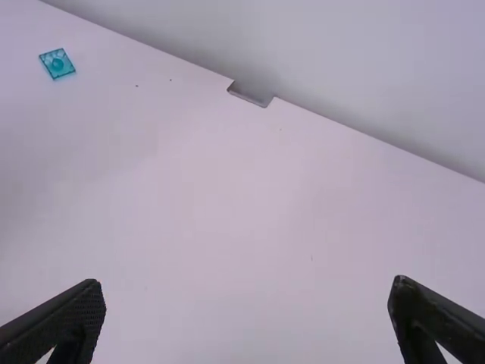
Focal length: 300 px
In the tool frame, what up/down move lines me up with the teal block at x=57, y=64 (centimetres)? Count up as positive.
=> 4.6
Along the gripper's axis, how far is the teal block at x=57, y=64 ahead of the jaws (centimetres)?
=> 36.4
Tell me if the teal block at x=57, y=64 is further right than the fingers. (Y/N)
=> N
